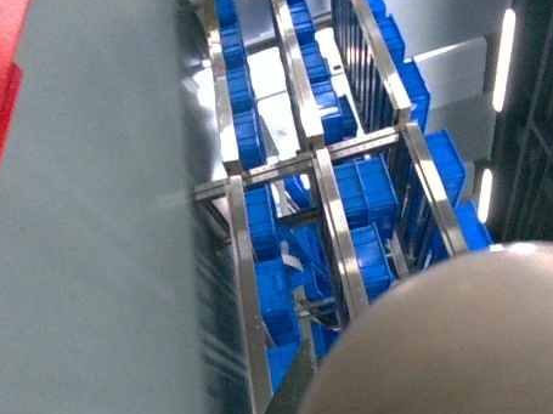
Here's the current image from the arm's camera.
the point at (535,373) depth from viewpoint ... 2.6 inches
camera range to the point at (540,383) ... 2.6 inches
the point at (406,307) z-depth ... 3.3 inches
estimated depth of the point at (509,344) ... 2.8 inches
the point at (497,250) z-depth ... 3.5 inches
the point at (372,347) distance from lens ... 3.2 inches
